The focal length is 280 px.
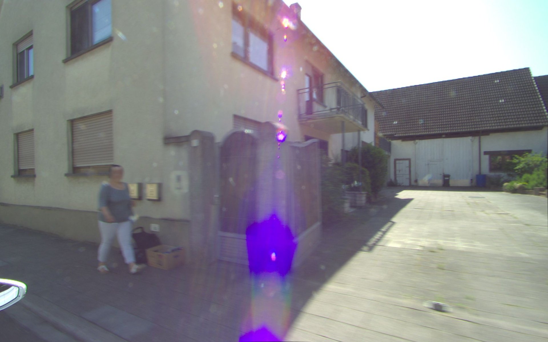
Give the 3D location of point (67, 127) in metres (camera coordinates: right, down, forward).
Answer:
(-5.05, -1.14, 6.83)

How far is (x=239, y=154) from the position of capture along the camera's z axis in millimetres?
4331

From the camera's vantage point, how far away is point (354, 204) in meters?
11.1

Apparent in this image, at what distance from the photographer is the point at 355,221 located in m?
8.19

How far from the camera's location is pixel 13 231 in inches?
299

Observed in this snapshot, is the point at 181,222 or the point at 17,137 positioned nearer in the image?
the point at 181,222

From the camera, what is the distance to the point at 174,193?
4.83 metres

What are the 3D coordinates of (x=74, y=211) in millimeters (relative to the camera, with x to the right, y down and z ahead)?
(-4654, 798, 6521)

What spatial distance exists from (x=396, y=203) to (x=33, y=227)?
42.6ft

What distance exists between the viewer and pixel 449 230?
6777 millimetres

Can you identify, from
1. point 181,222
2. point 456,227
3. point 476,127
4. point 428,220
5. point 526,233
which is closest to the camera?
point 181,222

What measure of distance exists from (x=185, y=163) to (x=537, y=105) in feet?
85.0

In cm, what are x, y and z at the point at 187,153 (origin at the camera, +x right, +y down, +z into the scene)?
(-145, -36, 465)

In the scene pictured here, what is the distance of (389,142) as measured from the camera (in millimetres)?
23270

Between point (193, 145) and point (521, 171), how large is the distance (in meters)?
21.4

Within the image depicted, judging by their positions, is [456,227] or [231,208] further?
[456,227]

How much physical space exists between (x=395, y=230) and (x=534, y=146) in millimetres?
19855

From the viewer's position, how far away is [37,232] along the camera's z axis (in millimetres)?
7466

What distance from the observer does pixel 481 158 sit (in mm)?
20796

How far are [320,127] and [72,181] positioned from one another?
24.9 feet

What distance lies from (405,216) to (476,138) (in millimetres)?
16855

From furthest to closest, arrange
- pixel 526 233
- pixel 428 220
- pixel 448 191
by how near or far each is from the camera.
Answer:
pixel 448 191 → pixel 428 220 → pixel 526 233

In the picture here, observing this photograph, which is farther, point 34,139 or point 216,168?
point 34,139
